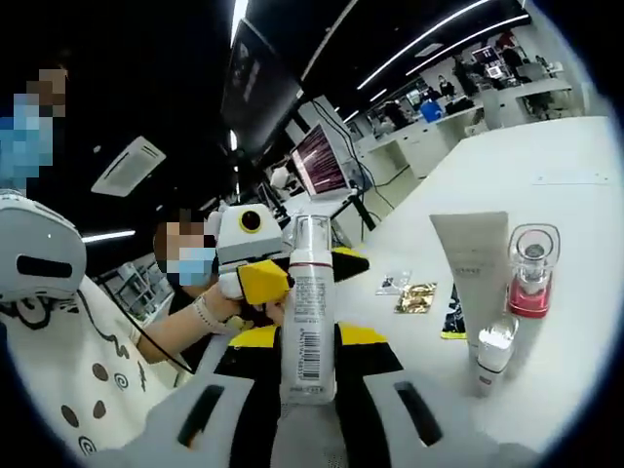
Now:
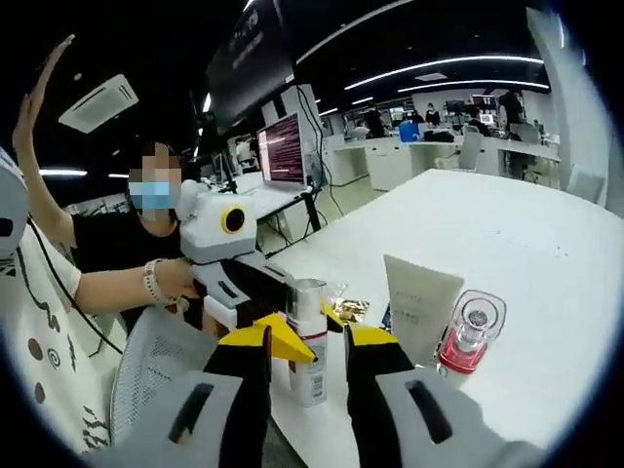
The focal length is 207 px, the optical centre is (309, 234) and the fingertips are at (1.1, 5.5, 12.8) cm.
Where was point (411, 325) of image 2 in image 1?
[474, 280]
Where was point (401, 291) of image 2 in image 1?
[454, 247]
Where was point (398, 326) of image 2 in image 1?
[462, 287]
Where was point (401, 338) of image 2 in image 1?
[468, 300]
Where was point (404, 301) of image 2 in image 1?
[460, 257]
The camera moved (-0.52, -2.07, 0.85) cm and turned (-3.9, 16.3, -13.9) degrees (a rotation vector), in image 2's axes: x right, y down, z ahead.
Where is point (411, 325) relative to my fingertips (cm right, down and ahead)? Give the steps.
Match in image 1: (474, 280)
Lens distortion: too large to triangulate
Depth ≈ 13.4 cm
Right of the camera ≈ 7.9 cm
Down from the camera ≈ 7.0 cm
Offset = (right, down, depth) - fingertips = (7.9, 7.0, 13.4) - (1.1, 5.5, 12.8) = (6.8, 1.5, 0.6) cm
Between the fingers? no
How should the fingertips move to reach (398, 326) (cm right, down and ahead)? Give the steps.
Match in image 1: (462, 287)
Lens distortion: too large to triangulate
Depth ≈ 14.7 cm
Right of the camera ≈ 7.4 cm
Down from the camera ≈ 7.6 cm
Offset = (right, down, depth) - fingertips = (7.4, 7.6, 14.7) - (1.1, 5.5, 12.8) = (6.3, 2.1, 1.9) cm
Between the fingers? no
